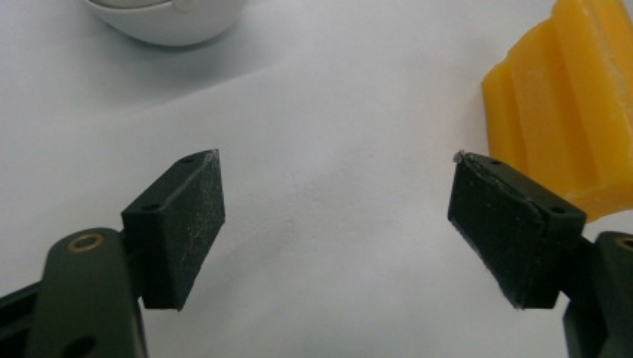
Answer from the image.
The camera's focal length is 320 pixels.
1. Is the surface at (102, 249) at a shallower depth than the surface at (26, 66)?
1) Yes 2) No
1) Yes
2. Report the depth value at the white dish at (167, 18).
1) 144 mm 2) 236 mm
1) 144 mm
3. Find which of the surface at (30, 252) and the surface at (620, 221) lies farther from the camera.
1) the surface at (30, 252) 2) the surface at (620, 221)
2) the surface at (620, 221)
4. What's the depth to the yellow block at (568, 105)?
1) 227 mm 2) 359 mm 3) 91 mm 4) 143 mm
4) 143 mm
